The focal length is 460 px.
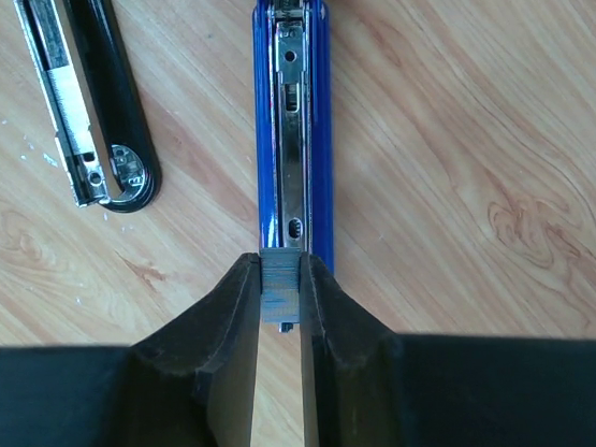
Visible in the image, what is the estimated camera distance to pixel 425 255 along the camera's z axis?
23.4 centimetres

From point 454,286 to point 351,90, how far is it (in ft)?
0.368

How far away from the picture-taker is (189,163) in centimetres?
22.0

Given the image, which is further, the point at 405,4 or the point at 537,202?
the point at 537,202

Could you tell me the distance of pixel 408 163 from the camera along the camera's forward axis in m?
0.217

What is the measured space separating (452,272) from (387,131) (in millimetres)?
80

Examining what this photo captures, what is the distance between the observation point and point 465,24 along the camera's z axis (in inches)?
7.68

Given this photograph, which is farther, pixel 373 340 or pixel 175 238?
pixel 175 238

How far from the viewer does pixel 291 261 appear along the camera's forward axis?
150 millimetres

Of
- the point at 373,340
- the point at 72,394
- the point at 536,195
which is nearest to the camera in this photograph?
the point at 72,394

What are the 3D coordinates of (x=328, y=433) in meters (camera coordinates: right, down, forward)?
(0.004, 0.028, 0.062)

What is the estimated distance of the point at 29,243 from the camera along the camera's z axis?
237 mm

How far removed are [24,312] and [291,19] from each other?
0.213 metres

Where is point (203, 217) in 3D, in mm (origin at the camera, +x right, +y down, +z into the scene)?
(-47, -3, 229)

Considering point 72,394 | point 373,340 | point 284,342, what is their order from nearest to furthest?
point 72,394, point 373,340, point 284,342

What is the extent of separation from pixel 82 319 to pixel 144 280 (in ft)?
0.151

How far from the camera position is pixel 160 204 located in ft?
0.745

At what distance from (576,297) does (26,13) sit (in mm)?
282

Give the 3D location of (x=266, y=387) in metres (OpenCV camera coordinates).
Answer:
(-0.018, 0.094, 0.266)

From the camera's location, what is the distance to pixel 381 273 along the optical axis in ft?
0.780

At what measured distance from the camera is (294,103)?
0.597ft

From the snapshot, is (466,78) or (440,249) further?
(440,249)

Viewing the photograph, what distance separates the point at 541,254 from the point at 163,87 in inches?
7.82
